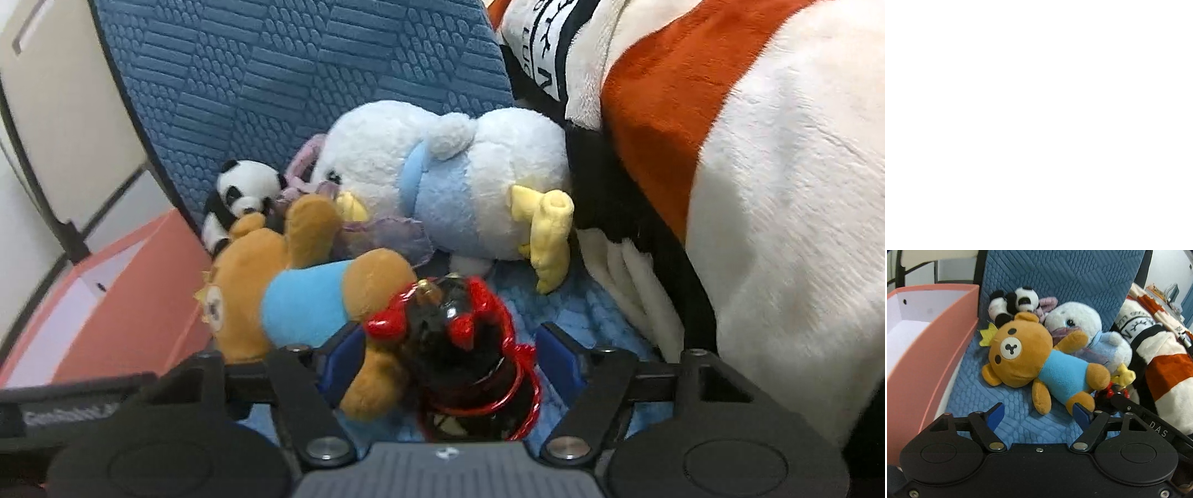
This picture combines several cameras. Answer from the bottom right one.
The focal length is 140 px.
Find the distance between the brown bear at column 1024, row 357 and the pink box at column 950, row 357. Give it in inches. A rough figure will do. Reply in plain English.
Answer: Straight-line distance, the brown bear at column 1024, row 357 to the pink box at column 950, row 357: 5 in.
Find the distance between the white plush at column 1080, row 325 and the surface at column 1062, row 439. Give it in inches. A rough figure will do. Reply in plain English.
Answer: Straight-line distance, the white plush at column 1080, row 325 to the surface at column 1062, row 439: 9 in.
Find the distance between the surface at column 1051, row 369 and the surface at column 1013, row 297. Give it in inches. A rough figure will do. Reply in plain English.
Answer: Straight-line distance, the surface at column 1051, row 369 to the surface at column 1013, row 297: 7 in.
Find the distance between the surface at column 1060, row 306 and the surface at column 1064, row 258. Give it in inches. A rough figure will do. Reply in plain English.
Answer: Straight-line distance, the surface at column 1060, row 306 to the surface at column 1064, row 258: 5 in.
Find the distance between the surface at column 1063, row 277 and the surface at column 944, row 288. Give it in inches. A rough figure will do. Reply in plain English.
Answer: Straight-line distance, the surface at column 1063, row 277 to the surface at column 944, row 288: 11 in.
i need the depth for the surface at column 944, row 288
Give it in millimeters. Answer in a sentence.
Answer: Measured from the camera, the surface at column 944, row 288 is 246 mm away.
